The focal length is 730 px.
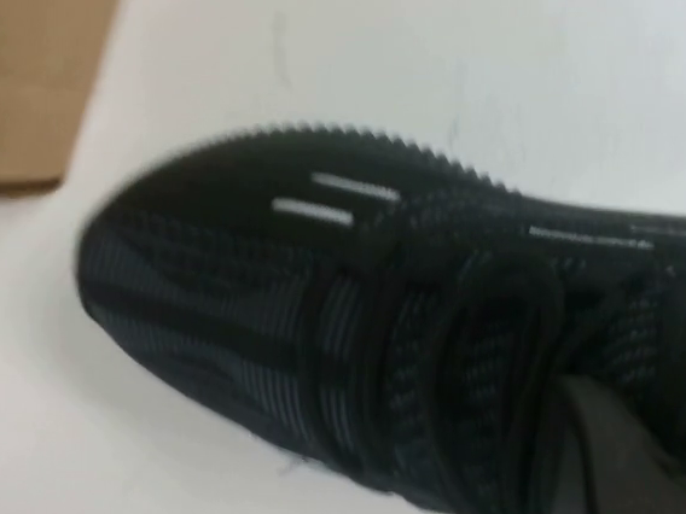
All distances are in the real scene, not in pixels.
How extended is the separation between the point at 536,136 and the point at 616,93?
32mm

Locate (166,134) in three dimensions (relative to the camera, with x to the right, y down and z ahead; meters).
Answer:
(-0.074, -0.051, 0.305)

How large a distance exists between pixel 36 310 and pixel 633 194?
0.243 meters

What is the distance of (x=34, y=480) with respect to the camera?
0.300 metres

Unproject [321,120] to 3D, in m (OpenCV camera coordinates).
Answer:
(-0.009, -0.055, 0.297)

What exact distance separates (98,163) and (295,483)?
15.9cm

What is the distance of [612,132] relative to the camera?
0.930 ft

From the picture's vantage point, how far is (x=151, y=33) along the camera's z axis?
0.301 m

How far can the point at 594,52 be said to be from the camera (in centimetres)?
28.0

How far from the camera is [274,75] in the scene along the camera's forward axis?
29.8cm

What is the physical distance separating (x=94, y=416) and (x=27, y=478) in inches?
1.56

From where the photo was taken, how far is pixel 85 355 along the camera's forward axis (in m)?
0.296

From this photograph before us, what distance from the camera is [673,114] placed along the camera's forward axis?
0.280 meters

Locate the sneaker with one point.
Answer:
[313,329]

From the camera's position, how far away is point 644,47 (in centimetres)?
27.8
